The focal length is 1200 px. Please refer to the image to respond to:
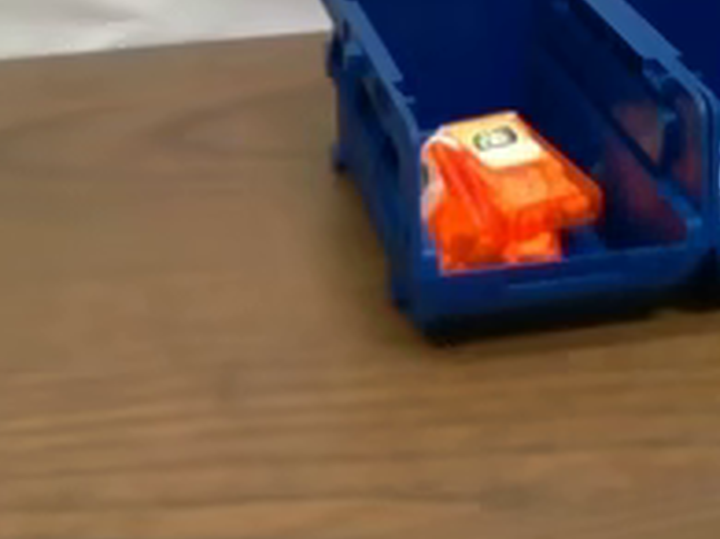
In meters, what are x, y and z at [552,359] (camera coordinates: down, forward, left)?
(0.029, 0.399, -0.063)

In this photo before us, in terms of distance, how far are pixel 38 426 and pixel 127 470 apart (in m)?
0.036

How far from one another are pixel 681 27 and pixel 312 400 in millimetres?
261

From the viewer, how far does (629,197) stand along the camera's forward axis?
0.428 metres

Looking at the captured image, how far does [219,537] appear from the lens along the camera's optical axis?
33.5 cm

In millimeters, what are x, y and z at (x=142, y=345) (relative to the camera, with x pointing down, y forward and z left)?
(25, 405, 74)

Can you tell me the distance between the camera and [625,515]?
13.52 inches

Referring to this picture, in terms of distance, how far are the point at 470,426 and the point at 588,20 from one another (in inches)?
6.51

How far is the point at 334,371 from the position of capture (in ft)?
1.293

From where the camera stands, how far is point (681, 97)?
38.7 centimetres

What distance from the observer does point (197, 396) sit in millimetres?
383

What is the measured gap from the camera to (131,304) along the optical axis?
1.394ft

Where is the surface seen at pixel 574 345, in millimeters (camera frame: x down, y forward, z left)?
(25, 404, -71)

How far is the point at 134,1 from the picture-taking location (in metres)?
0.584

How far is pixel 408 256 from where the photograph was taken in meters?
0.393
